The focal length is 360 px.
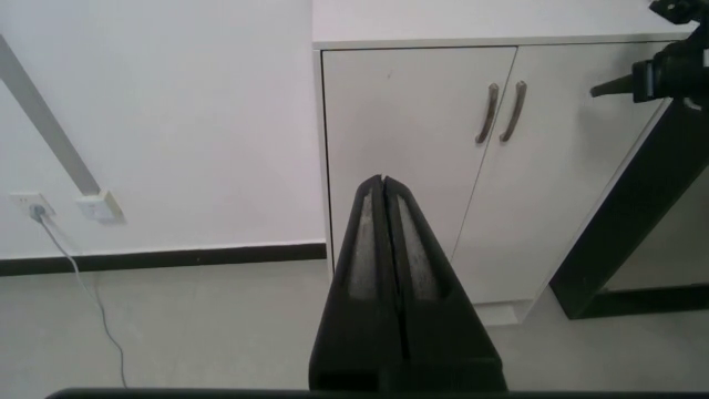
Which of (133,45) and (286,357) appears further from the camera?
(286,357)

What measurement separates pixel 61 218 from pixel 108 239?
5.05 inches

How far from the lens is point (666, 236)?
822 millimetres

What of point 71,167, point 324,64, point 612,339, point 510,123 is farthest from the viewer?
point 612,339

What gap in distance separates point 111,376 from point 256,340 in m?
0.381

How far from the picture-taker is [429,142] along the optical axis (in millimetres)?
573

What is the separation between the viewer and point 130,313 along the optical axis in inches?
42.55

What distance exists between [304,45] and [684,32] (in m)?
0.606

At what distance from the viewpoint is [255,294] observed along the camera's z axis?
3.697 feet

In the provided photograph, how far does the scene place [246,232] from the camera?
1117 millimetres

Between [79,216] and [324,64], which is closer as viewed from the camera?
[324,64]

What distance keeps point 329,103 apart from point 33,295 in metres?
1.202

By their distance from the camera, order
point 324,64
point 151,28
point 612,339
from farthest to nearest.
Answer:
point 612,339
point 151,28
point 324,64

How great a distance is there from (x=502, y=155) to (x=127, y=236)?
1.056 m

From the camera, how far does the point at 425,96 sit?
0.515 metres

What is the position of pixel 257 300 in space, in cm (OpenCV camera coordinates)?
(-29.0, 29.3, 111.3)

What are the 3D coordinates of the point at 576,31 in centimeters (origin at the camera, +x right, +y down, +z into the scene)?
(30.4, -23.5, 49.0)

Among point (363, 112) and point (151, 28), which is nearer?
point (363, 112)

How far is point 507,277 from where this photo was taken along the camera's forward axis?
2.912ft

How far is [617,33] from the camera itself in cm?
48.7

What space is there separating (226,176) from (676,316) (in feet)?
4.632

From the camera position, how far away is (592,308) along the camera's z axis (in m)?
1.067

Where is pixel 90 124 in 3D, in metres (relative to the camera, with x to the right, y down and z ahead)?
(-0.599, -0.184, 0.828)
